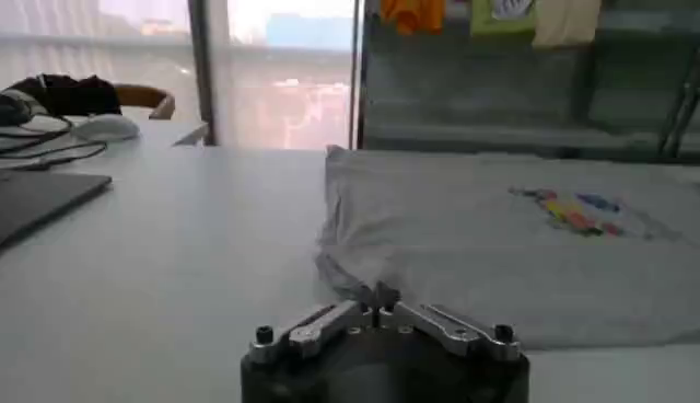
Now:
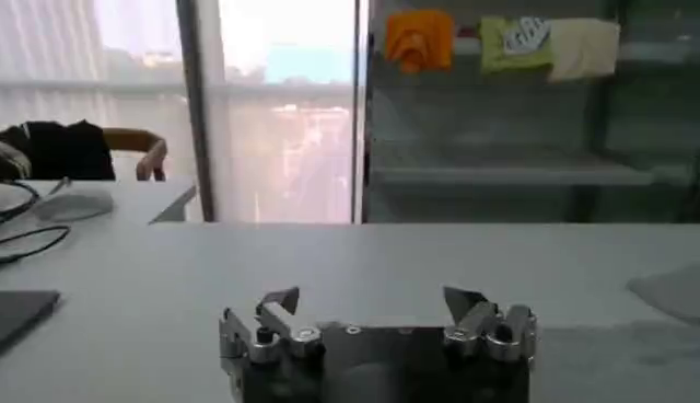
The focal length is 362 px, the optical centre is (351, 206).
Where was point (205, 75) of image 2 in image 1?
[210, 36]
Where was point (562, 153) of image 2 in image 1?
[547, 120]
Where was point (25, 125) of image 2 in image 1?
[41, 77]
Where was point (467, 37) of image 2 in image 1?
[459, 2]
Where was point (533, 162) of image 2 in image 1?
[517, 125]
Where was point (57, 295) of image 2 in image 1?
[108, 178]
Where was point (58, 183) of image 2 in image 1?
[86, 118]
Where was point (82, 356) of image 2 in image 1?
[135, 210]
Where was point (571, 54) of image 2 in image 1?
[555, 21]
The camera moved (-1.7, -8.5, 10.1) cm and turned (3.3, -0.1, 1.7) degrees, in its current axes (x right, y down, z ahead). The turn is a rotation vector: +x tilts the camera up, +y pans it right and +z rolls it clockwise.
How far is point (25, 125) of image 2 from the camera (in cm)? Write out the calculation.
In image 1: (41, 77)
Lens distortion: small
With the camera's turn undone = (41, 77) rotated by (-3.3, 0.1, -1.7) degrees = (44, 109)
Disparity in x = 44 - 25 = 19 px
Pixels from centre = 44 - 351 = -307 px
Depth = (focal length * move right - pixels from centre * move ahead) / disparity = (362 * (-1.7) - (-307) * 10.1) / 19 = (-615.4 - (-3100.7)) / 19 = 2485.3 / 19 = 130.8 cm
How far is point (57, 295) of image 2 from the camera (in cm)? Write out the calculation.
In image 1: (108, 178)
Lens distortion: small
With the camera's turn undone = (108, 178) rotated by (-3.3, 0.1, -1.7) degrees = (109, 206)
Disparity in y = 206 - 295 = -89 px
Pixels from centre = 206 - 206 = 0 px
Depth = (focal length * move down - pixels from centre * move ahead) / disparity = (362 * (-8.5) - 0 * 10.1) / (-89) = (-3077 - 0) / (-89) = -3077 / (-89) = 34.6 cm
